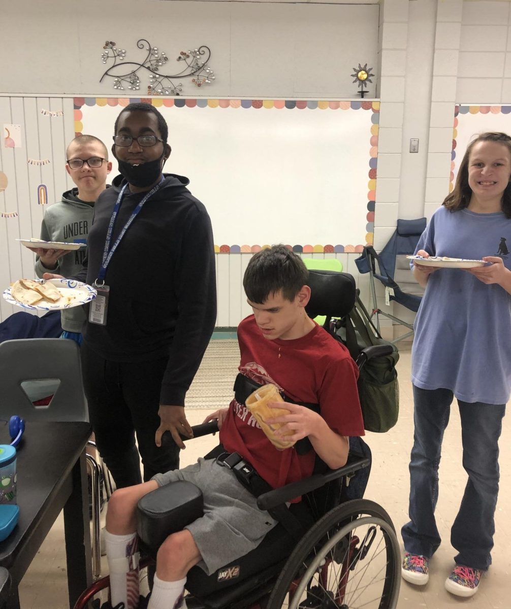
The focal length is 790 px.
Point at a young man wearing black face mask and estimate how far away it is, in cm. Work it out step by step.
Pixel: (146, 301)
Opposite edges: (139, 481), (152, 106)
Size in the image = √((152 - 139)² + (481 - 106)²) = 375 px
Actual size ≈ 117.1 cm
Distance = focal length × actual size / size in the image = 790 × 117.1 / 375 = 246.7 cm
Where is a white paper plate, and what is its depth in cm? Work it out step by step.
Pixel: (447, 262)
Opposite edges: (407, 257), (486, 264)
Size in the image = √((486 - 407)² + (264 - 257)²) = 79 px
Actual size ≈ 24.8 cm
Distance = focal length × actual size / size in the image = 790 × 24.8 / 79 = 248.0 cm
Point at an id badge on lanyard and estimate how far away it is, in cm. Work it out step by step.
Pixel: (108, 253)
Opposite edges: (91, 323), (161, 176)
Size in the image = √((161 - 91)² + (323 - 176)²) = 163 px
Actual size ≈ 50.8 cm
Distance = focal length × actual size / size in the image = 790 × 50.8 / 163 = 246.2 cm
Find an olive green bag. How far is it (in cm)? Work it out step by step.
Pixel: (373, 371)
Opposite edges: (356, 294), (387, 430)
Size in the image = √((387 - 356)² + (430 - 294)²) = 139 px
Actual size ≈ 41.9 cm
Distance = focal length × actual size / size in the image = 790 × 41.9 / 139 = 238.1 cm
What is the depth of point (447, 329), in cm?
257.5
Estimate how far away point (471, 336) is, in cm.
252.8
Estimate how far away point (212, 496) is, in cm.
218.9
